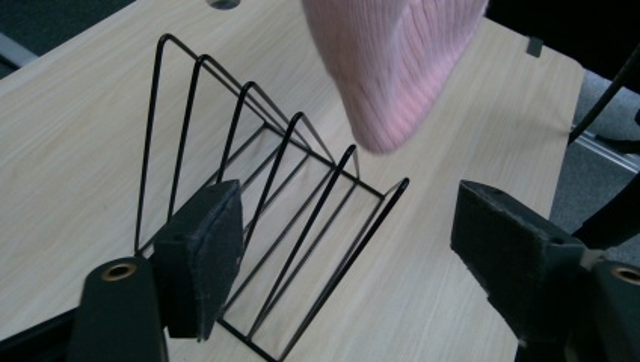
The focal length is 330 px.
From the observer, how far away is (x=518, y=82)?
474 millimetres

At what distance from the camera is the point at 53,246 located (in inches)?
11.58

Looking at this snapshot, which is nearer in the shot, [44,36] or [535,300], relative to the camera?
[535,300]

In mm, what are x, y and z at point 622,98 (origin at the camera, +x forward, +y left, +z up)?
(1441, -1338, 366)

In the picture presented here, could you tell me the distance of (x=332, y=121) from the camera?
399mm

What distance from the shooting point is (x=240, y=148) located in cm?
36.3

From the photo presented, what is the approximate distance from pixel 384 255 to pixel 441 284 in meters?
0.06

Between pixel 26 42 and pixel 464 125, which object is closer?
pixel 464 125

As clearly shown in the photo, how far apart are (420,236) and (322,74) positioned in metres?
0.24

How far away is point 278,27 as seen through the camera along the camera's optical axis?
46.8cm

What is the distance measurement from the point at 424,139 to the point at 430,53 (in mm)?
308

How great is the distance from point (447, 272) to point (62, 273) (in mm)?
355

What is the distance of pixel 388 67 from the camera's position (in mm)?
103

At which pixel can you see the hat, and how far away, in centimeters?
(396, 68), 10.5 centimeters

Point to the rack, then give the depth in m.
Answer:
[249,174], 0.353 m

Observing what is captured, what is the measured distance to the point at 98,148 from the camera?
0.34 m

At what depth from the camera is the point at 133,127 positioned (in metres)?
0.36

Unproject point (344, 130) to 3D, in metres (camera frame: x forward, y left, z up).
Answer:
(0.395, -0.029, 0.061)

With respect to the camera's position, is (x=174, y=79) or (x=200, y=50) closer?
(x=174, y=79)
